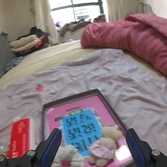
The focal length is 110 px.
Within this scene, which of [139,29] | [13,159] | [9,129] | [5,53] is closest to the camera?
[13,159]

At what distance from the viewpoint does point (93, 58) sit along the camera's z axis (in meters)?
0.75

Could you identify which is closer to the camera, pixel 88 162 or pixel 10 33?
pixel 88 162

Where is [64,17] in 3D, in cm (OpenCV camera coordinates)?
(-63.8, -213.6, 314.6)

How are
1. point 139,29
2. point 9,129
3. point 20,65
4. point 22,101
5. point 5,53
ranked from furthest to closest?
point 5,53, point 20,65, point 139,29, point 22,101, point 9,129

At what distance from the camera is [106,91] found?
445 millimetres

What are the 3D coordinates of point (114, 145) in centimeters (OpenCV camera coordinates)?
(7.2, 14.4, 22.9)

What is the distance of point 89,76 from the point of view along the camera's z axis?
1.856ft

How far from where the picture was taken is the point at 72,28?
8.923ft

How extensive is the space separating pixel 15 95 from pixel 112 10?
3057 millimetres

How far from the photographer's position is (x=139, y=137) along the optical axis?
0.24m

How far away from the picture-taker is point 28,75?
83.3 centimetres

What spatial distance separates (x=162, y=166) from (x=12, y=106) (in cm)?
63.4

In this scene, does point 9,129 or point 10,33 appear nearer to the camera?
point 9,129

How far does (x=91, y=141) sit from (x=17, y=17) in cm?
316.7

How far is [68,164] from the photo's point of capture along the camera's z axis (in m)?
0.20

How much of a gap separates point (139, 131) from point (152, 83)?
0.23 metres

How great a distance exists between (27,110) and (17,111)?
64 millimetres

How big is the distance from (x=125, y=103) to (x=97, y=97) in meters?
0.12

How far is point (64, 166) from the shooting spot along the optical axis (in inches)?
7.84

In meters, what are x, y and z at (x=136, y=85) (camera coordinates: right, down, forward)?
(0.212, 0.003, 0.425)

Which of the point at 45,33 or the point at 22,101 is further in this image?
the point at 45,33

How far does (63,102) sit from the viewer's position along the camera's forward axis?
0.43 m
